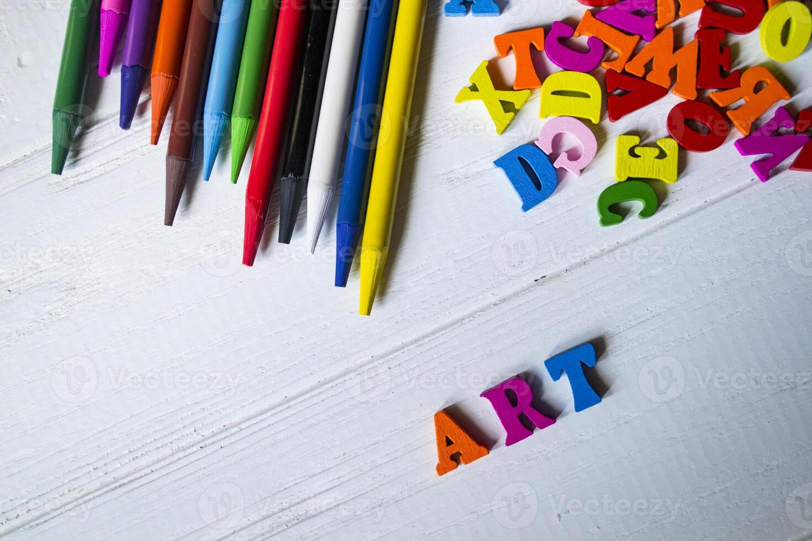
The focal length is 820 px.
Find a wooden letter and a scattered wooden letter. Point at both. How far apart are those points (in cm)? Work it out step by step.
Wooden letter: at (668, 63), depth ~ 23.1 cm
Scattered wooden letter: at (493, 97), depth ~ 23.3 cm
Offset across the image ~ 5.0 cm
Depth offset = 23.3 - 23.1 = 0.2 cm
Total distance = sqrt(offset across the image**2 + depth offset**2) = sqrt(5.0**2 + 0.2**2) = 5.0 cm
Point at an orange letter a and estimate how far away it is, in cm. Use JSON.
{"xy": [454, 444], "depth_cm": 23.2}
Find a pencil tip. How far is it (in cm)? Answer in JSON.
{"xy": [161, 101], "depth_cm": 22.8}
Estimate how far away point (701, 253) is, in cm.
23.5
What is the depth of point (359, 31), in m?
0.226
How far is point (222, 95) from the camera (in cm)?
22.6
